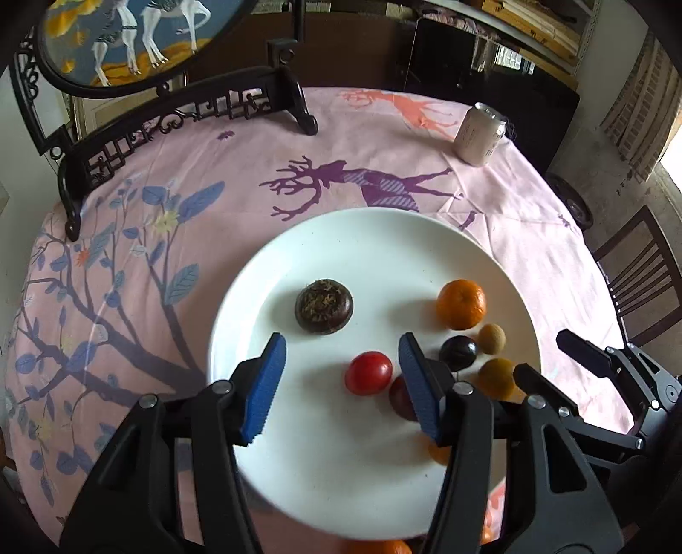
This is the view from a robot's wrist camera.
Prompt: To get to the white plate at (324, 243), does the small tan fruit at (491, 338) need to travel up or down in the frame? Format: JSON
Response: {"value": "up"}

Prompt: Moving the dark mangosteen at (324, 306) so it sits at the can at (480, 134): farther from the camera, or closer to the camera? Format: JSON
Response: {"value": "farther"}

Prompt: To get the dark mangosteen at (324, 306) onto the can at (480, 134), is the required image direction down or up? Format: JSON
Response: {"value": "up"}

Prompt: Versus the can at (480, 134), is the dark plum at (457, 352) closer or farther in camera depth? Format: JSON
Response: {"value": "closer"}

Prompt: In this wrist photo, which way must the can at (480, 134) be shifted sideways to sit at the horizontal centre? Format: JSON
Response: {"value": "left"}

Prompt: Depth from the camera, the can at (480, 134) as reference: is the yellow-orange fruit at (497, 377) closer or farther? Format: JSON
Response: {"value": "closer"}

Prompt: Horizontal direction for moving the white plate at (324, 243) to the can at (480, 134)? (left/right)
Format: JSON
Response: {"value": "right"}

